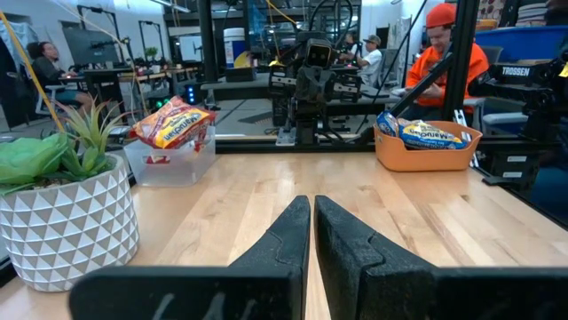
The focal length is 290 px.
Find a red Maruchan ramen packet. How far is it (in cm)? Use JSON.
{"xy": [176, 125], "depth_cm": 57.3}
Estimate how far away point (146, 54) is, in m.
4.79
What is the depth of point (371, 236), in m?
0.07
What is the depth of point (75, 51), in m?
3.67
